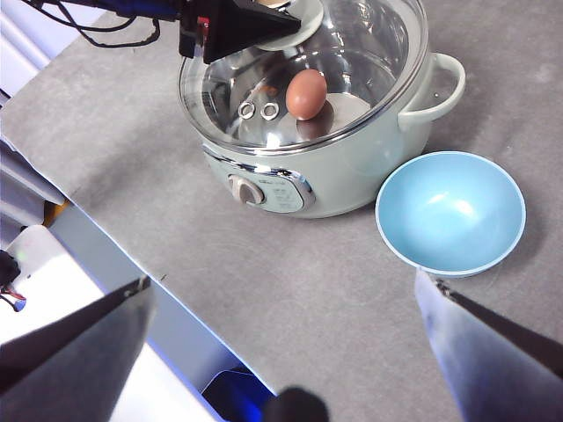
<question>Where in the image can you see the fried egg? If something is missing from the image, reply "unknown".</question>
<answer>unknown</answer>
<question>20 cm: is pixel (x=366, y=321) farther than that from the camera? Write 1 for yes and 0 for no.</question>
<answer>1</answer>
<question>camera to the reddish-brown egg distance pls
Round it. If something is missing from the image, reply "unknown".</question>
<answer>41 cm.</answer>
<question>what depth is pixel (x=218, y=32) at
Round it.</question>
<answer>36 cm.</answer>
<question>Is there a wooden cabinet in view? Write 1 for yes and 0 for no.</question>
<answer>0</answer>
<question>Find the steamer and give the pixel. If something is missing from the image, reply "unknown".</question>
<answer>(x=352, y=167)</answer>
